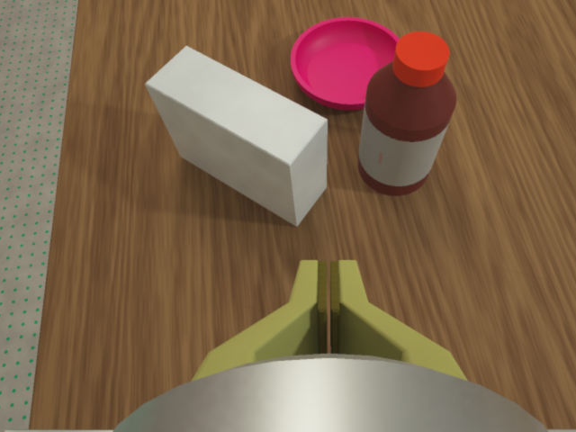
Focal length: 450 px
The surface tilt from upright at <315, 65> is 90°.
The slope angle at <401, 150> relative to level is 90°.
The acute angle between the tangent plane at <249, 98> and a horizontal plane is 0°.
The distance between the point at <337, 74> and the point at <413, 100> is 15.0 centimetres.
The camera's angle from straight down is 27°.
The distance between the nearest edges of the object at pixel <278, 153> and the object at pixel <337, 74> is 5.8 centimetres.
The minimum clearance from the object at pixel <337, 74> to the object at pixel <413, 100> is 2.2 centimetres.
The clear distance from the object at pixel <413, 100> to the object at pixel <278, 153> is 2.9 centimetres.
